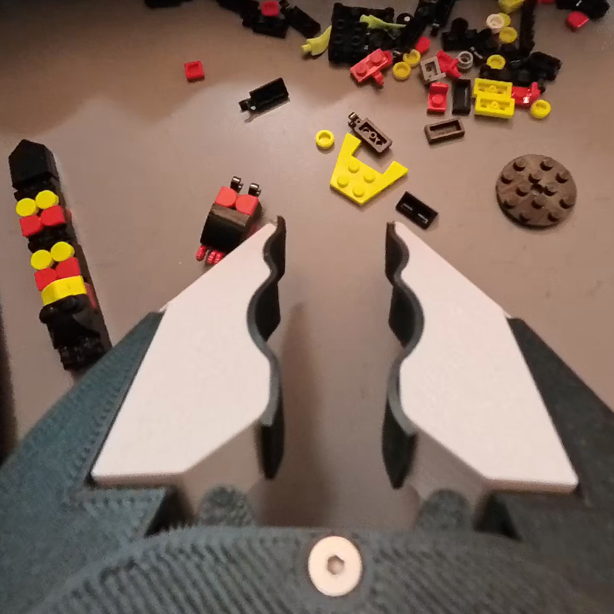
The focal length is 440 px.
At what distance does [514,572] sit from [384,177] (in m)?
0.152

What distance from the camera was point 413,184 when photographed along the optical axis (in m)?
0.179

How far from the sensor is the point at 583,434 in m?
0.068

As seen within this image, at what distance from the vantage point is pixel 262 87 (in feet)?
0.609

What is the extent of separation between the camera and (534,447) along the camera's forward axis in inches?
2.63

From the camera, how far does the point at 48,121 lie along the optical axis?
0.200 metres

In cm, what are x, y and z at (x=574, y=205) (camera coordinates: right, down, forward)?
(10.9, -4.2, 16.6)

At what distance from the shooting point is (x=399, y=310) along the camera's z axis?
107 millimetres

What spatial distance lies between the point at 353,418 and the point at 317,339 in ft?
0.106

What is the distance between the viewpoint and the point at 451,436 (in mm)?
69

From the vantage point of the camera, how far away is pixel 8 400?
0.180 metres

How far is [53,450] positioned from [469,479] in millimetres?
62

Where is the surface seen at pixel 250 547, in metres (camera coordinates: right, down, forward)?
(-0.006, 0.028, 0.055)
